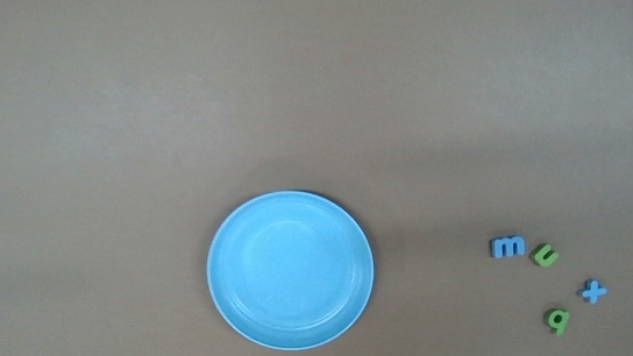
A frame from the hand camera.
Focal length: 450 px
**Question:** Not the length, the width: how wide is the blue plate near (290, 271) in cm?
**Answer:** 20.2 cm

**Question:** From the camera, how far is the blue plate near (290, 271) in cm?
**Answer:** 56.3 cm

